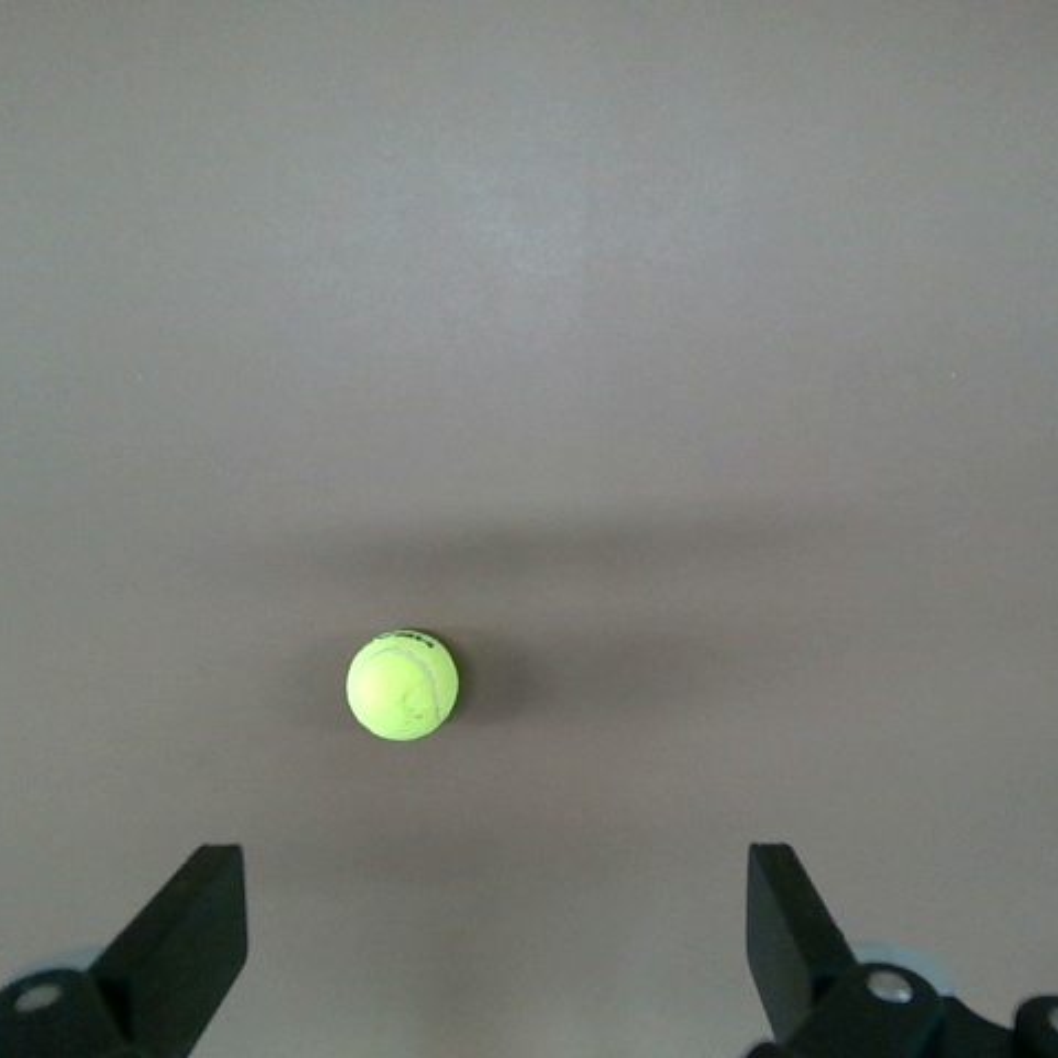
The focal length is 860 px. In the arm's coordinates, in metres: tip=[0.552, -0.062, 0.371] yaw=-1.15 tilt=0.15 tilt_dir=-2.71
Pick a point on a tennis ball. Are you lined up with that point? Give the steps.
Tennis ball: pixel (402, 682)
Spot straight below the gripper: (535, 499)
Gap right in the image ≈ -0.076 m
Gap up in the image ≈ -0.091 m
Image right, in the arm's axes = (cos(yaw), sin(yaw)) = (cos(-1.15), sin(-1.15)) = (0.408, -0.913)
Image up, in the arm's axes = (-sin(yaw), cos(yaw)) = (0.913, 0.408)
Move = gap right * image right + gap up * image up = -0.076 * (0.408, -0.913) + (-0.091) * (0.913, 0.408) = (-0.114, 0.032) m
Goal = tip + move = (0.552, -0.062) + (-0.114, 0.032) = (0.438, -0.030) m
Distance to move = sqrt((-0.114)^2 + 0.032^2) = 0.118 m
Lined up (within 0.02 m)? 0.118 >= 0.02, so no
